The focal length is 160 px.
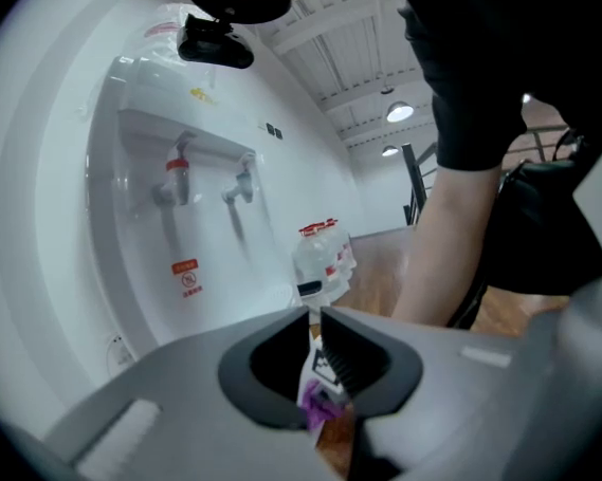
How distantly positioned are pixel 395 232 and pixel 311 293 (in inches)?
85.43

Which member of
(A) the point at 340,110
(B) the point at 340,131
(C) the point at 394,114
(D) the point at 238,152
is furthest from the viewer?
(B) the point at 340,131

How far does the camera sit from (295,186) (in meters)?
1.302

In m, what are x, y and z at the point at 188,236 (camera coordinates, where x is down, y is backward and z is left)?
(-0.003, -0.183, 0.144)

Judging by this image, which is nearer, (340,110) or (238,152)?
(238,152)

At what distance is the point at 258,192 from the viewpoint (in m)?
0.301

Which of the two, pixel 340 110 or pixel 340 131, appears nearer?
pixel 340 110

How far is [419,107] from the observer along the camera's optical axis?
275.8cm

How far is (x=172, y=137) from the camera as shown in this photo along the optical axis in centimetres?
15.1

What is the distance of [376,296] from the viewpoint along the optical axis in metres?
0.931

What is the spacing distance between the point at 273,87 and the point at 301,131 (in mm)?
584

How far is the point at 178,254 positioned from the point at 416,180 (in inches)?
101.19

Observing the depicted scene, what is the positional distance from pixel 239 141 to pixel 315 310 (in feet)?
2.604

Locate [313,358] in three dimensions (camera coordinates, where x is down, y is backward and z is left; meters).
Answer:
(0.173, -0.205, -0.017)

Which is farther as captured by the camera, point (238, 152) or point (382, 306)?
point (382, 306)

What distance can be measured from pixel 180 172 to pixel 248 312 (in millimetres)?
220

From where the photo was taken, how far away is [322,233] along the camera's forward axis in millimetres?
1076

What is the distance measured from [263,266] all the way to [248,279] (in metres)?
0.046

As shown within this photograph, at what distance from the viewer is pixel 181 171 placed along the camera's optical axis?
0.437ft

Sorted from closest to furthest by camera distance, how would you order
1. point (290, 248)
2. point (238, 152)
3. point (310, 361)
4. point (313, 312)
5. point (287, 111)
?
point (310, 361), point (238, 152), point (313, 312), point (290, 248), point (287, 111)

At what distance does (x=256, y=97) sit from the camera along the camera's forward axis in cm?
98.3

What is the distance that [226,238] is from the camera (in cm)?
23.9

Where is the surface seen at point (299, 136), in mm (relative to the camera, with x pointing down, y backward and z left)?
(-1165, -1580, 18)
